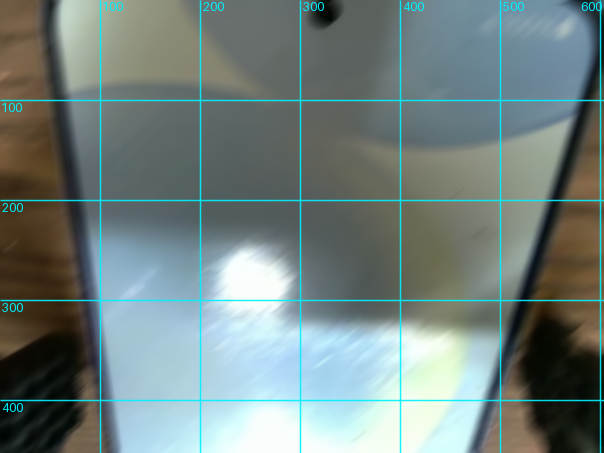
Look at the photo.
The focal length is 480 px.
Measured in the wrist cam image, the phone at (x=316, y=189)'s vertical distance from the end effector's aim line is 3.9 cm up.
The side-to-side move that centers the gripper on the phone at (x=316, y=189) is 0.6 cm right.
